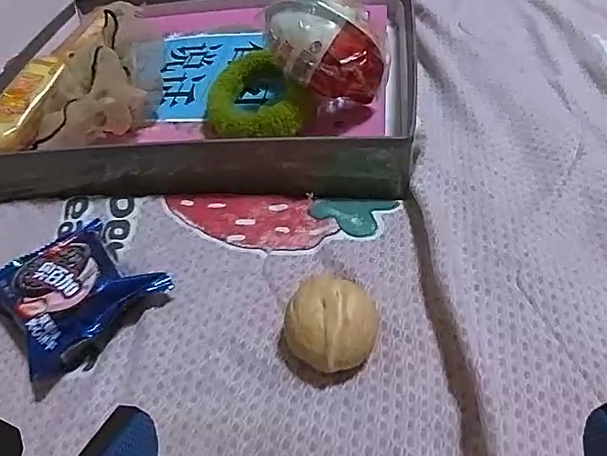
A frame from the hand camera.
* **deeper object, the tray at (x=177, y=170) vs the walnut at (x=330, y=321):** the tray
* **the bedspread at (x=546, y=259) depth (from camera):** 21.5 cm
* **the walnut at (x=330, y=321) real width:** 3.3 cm
